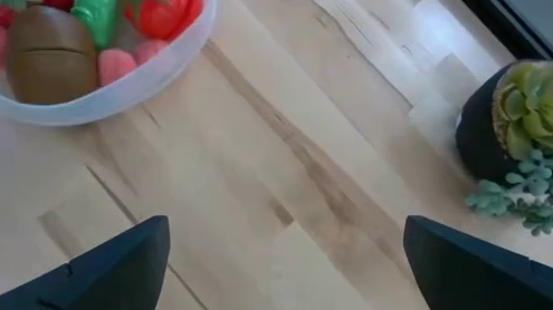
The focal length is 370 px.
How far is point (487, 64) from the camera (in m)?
0.335
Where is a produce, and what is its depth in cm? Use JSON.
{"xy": [53, 69], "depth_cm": 21.4}
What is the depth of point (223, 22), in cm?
29.2
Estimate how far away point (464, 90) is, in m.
0.322
